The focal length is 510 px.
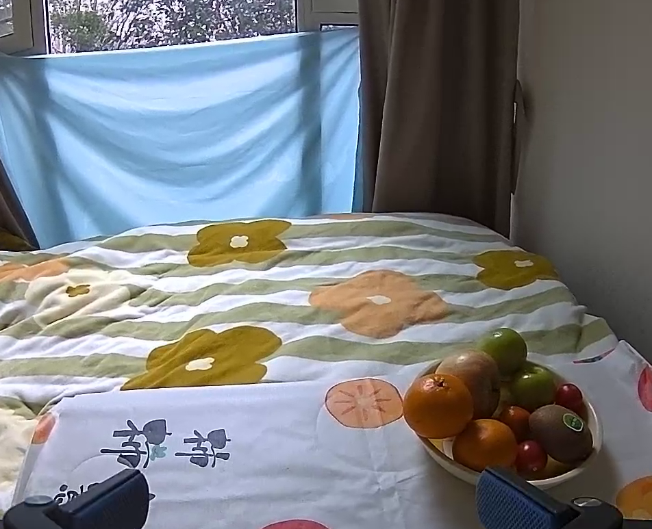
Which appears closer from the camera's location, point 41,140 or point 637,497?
point 637,497

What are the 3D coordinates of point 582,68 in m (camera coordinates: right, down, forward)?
(0.695, -0.568, 1.211)

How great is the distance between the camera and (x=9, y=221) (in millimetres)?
1579

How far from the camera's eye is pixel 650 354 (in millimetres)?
1034

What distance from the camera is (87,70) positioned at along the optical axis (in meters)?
1.512

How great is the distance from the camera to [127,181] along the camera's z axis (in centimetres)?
167.8

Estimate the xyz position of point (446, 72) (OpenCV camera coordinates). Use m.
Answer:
(0.385, -0.636, 1.551)

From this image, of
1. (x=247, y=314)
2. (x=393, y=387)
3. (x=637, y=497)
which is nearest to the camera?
(x=637, y=497)

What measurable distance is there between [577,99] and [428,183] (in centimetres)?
59.9

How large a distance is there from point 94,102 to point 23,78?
286 millimetres

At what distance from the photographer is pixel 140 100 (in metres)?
1.592

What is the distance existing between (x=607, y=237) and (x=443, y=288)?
19.18 inches

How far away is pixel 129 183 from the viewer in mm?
1681

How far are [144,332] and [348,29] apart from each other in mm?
1216

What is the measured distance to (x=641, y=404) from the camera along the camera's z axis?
0.502m

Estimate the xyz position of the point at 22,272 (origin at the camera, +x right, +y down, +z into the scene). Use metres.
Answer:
(-0.805, -0.009, 1.195)

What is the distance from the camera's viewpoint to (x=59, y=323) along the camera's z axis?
3.376ft

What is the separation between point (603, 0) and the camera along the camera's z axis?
1.060 meters

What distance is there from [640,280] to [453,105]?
835 mm

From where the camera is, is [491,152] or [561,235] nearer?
[561,235]

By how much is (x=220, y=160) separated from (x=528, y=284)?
3.581 feet

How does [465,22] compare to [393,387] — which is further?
[465,22]

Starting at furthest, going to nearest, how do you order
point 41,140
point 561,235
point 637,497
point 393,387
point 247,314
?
point 41,140
point 561,235
point 247,314
point 393,387
point 637,497
